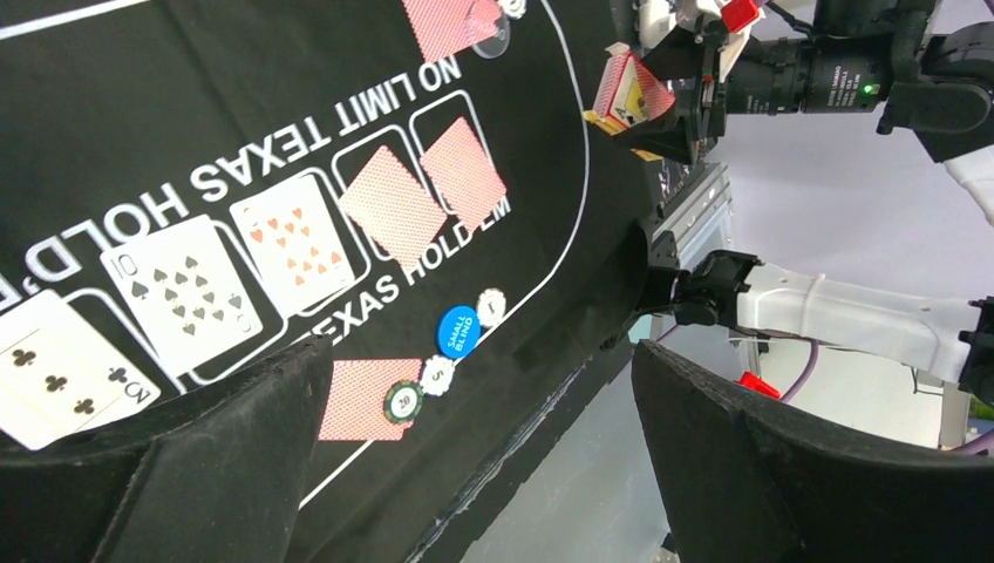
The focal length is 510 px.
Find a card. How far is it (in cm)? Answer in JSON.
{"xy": [170, 270], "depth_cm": 31.4}
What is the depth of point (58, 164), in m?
0.272
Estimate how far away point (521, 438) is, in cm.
56.3
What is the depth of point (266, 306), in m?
0.357
